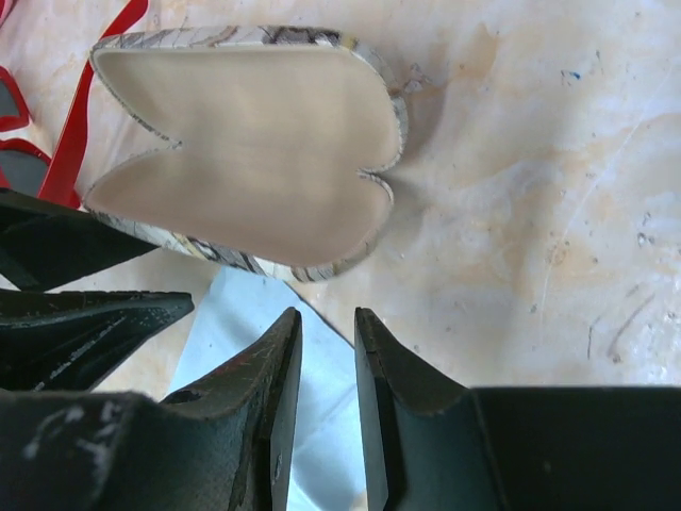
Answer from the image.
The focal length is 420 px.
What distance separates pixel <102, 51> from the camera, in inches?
7.3 in
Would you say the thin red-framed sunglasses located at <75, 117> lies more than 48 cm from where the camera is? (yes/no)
no
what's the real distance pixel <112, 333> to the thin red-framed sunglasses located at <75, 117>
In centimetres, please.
13.2 cm
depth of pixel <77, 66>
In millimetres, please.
280 mm
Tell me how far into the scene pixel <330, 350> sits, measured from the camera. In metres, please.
0.202 m
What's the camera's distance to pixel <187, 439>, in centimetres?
4.4 cm
